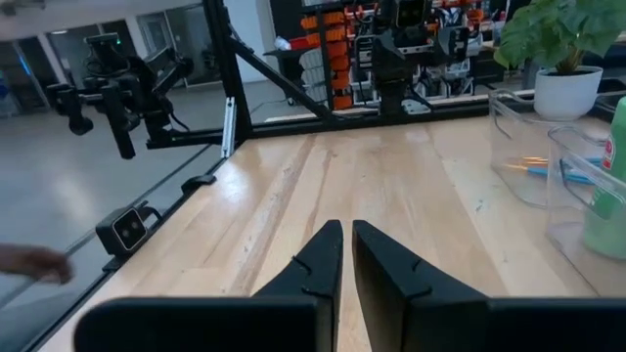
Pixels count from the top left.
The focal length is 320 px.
distance from the surface at (95, 195) to the surface at (149, 198) is roughly 0.609 metres
distance from the surface at (32, 80) to the surface at (245, 53) is roughly 6.079 metres
distance from the surface at (181, 205) to the surface at (605, 120) is roughly 0.753 metres
The distance from the camera to the surface at (149, 198) is 2.712 metres.
The surface at (605, 120) sits 0.556 metres from the camera.
The distance from the camera to the surface at (32, 80) comes out to 4.873 metres.
